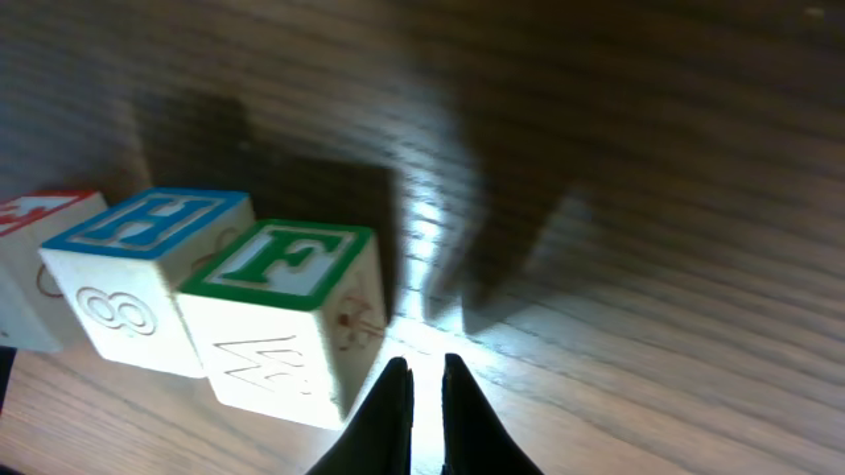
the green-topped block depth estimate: 7.6 cm
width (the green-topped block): 4.2 cm
